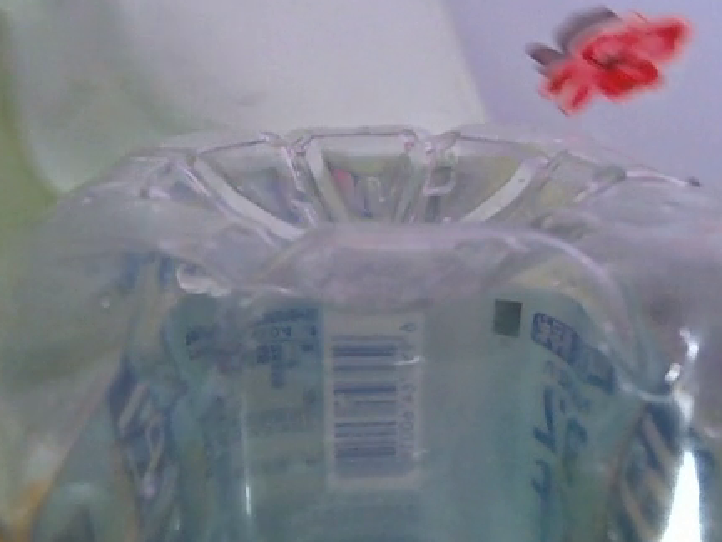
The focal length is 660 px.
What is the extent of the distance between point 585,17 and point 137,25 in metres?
0.384

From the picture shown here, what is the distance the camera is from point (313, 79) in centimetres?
27.3

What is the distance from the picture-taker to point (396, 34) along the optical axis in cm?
32.8

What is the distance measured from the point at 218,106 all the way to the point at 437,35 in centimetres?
17.2

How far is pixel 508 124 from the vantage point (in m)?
0.576

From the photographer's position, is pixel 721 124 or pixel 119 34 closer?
pixel 119 34

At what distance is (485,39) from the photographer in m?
0.524

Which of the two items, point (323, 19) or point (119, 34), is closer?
point (119, 34)

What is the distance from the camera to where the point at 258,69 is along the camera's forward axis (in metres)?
0.250

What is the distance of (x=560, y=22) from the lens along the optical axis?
49.6 cm

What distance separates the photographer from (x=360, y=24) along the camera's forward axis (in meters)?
0.307

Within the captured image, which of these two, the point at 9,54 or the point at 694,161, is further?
the point at 694,161

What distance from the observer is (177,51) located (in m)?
0.223

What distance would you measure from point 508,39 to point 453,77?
0.633 feet

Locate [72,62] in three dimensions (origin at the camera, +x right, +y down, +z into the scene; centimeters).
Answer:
(-10.7, -7.7, 24.1)

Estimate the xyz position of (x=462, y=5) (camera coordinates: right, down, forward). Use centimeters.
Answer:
(8.0, -21.0, 50.8)

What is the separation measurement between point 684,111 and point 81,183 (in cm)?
46.3
